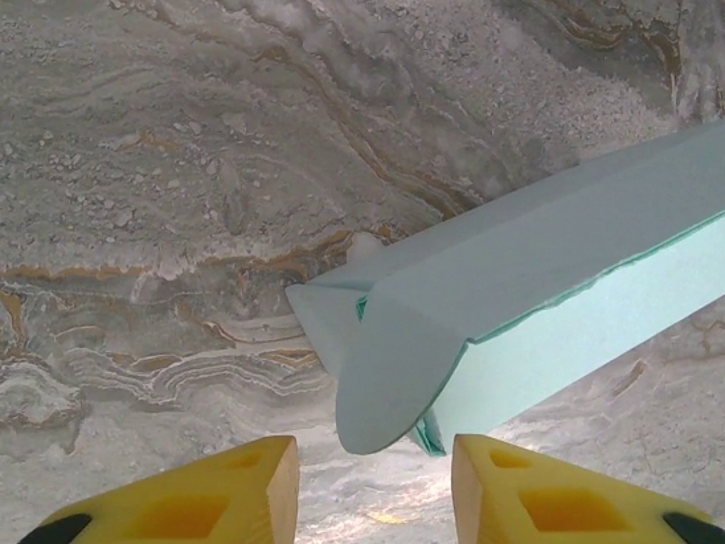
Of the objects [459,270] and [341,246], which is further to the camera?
[341,246]

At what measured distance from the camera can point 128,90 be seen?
0.651 feet

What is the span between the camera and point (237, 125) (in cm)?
20.9

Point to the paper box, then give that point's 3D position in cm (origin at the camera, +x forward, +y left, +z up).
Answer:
[572, 256], at (10.8, -4.4, 0.3)

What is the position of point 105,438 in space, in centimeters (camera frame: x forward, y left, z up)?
(19.2, 9.5, -6.2)

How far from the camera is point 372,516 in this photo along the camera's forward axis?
0.717ft

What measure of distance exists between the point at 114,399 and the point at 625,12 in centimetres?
30.1

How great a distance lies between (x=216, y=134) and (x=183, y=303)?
0.068m

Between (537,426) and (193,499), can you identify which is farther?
(537,426)

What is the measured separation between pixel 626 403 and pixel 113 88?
271 millimetres

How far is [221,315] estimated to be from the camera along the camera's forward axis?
0.205 m

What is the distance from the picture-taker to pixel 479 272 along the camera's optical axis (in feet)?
0.365

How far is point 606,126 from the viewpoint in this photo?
0.259m

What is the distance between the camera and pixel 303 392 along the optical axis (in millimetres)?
213

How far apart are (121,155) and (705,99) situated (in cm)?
29.5

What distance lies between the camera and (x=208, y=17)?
207 millimetres

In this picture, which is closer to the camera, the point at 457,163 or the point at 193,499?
the point at 193,499

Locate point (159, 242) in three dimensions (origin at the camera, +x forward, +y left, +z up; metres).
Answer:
(0.200, 0.078, 0.011)
